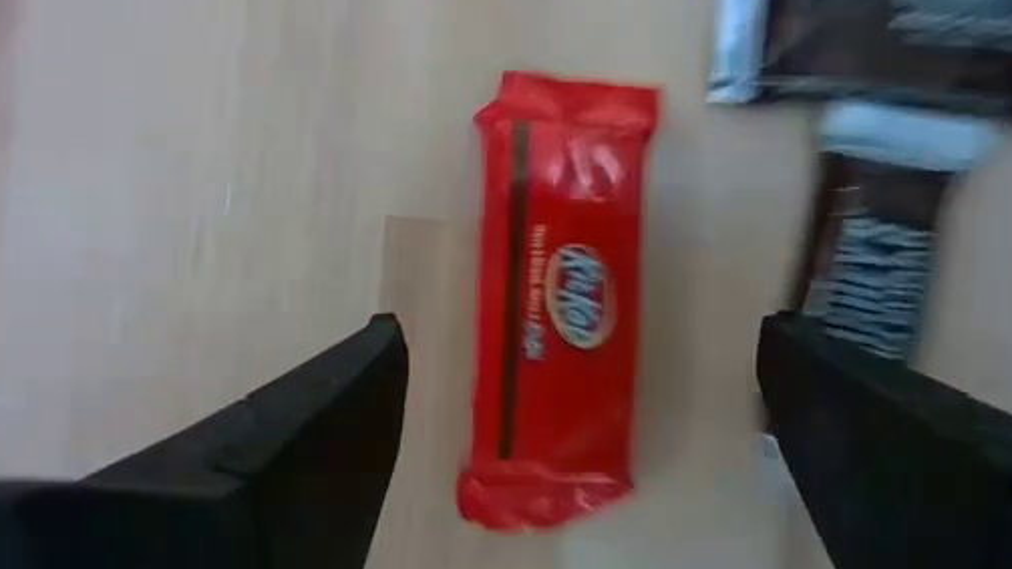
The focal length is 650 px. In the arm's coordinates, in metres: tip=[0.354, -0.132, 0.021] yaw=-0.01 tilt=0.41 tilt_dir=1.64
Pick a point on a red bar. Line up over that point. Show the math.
Red bar: pixel (558, 324)
Where the gripper would land: (581, 331)
Error right in the image ≈ -0.005 m
Error up in the image ≈ 0.001 m
Image right, in the arm's axes = (cos(yaw), sin(yaw)) = (cos(-0.01), sin(-0.01)) = (1.000, -0.010)
Image up, in the arm's axes = (-sin(yaw), cos(yaw)) = (0.010, 1.000)
Move = error right × image right + error up × image up = -0.005 × (1.000, -0.010) + 0.001 × (0.010, 1.000) = (-0.005, 0.001) m
Target = tip + move = (0.354, -0.132) + (-0.005, 0.001) = (0.349, -0.131) m
Distance to move = √((-0.005)² + 0.001²) = 0.005 m
Already lined up (within 0.02 m)? 0.005 < 0.02, so yes
